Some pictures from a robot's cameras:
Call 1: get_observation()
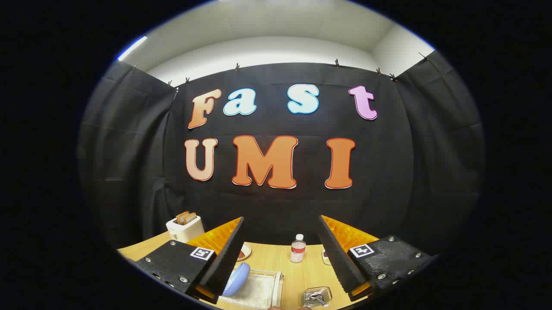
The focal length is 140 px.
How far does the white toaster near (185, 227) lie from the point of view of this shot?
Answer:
43.5 cm.
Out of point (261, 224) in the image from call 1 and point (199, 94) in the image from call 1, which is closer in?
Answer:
Point (261, 224) in the image from call 1.
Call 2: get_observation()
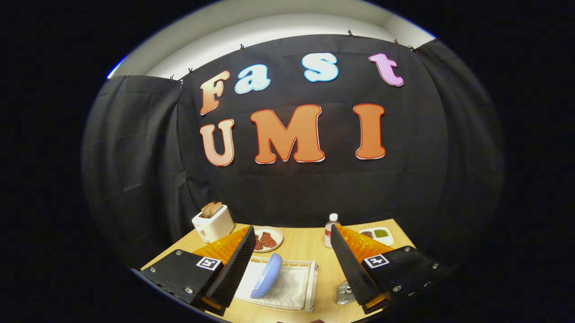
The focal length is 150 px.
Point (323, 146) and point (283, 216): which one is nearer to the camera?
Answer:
Point (323, 146).
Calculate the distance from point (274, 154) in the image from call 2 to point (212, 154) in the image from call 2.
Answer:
38.5 cm.
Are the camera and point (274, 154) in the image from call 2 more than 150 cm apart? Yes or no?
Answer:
No.
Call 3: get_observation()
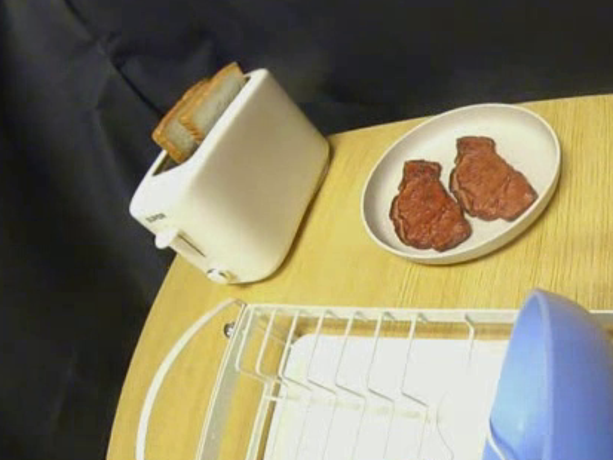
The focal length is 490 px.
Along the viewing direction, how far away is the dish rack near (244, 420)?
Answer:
41.1 cm.
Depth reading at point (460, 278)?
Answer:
36.5 cm.
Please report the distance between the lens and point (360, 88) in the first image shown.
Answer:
66.7 cm.
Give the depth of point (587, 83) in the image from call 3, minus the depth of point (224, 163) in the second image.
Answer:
-29.7 cm.
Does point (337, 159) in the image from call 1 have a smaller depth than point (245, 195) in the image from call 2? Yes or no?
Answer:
Yes.
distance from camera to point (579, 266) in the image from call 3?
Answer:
31.2 cm.
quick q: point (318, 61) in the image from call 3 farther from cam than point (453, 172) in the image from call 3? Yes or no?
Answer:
Yes.
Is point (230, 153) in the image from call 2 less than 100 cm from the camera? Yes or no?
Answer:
Yes.
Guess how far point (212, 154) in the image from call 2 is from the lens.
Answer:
76.3 cm.
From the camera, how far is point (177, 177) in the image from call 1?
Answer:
75.7 cm.
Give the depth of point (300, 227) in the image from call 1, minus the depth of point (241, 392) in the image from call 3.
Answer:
22.9 cm.
